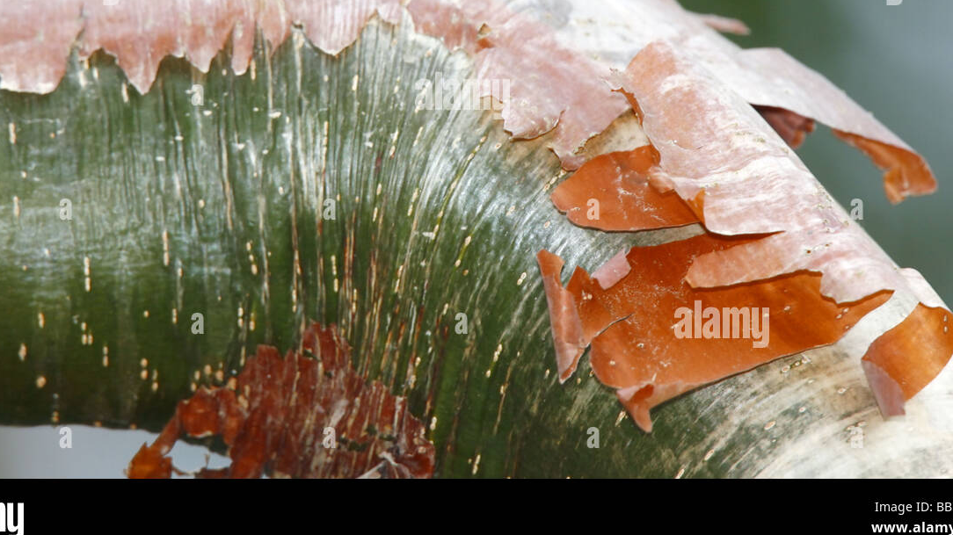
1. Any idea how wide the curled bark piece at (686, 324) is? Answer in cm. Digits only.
3.3
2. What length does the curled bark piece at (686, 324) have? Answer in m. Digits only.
0.075
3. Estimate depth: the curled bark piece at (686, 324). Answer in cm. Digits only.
36.2
